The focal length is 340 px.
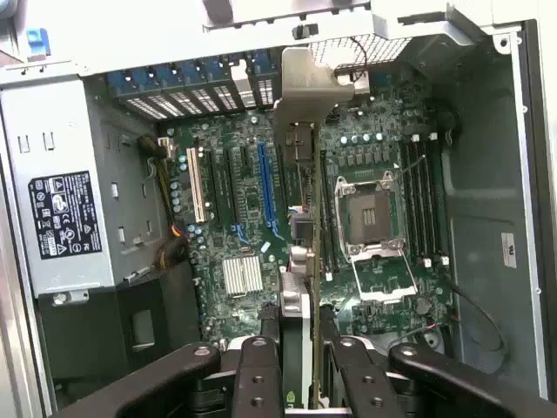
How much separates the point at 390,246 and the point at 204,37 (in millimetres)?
295

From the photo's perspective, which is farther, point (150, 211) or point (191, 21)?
point (191, 21)

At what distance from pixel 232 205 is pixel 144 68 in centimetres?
17.9

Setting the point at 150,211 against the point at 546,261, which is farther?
the point at 150,211

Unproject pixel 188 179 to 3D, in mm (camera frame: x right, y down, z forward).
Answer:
(-106, -40, 406)

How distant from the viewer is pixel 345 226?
1.343 ft

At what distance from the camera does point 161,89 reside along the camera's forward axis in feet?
0.981

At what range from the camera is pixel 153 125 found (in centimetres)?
40.0

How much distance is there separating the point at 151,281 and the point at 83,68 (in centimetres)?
17.8

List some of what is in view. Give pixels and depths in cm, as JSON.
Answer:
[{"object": "motherboard", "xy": [243, 200], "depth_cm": 41.1}]

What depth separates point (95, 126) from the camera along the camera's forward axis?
274 millimetres

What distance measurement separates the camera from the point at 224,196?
411mm

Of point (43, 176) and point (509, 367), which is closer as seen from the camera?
point (43, 176)

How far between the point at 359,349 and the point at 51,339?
27.8 centimetres

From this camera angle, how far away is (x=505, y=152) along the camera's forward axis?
28.4 centimetres

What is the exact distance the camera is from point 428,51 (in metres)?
0.311

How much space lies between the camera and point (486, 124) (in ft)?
1.007

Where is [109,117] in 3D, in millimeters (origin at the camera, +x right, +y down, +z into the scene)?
(-148, -84, 298)
